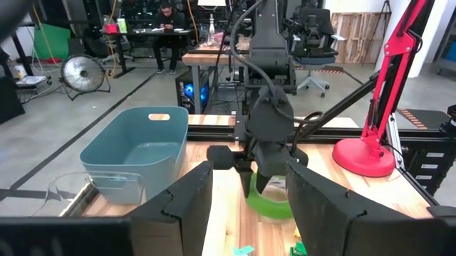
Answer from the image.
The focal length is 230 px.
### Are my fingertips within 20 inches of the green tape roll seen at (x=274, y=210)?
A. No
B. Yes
B.

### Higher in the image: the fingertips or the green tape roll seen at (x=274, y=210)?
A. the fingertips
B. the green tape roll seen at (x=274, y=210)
A.

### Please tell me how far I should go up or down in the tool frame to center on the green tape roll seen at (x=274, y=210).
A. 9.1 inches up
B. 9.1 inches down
B.

